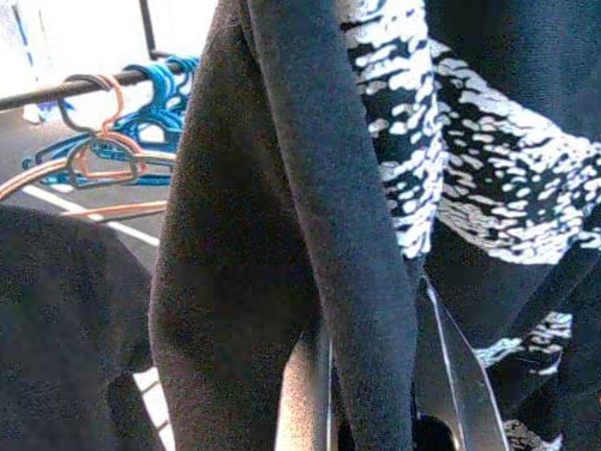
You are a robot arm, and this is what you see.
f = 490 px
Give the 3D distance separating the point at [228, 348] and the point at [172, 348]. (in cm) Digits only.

1.4

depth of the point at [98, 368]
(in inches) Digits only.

21.3

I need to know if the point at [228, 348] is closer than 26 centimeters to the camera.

yes

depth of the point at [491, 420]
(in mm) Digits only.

66

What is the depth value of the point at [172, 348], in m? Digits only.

0.117

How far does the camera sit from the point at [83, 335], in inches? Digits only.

20.7

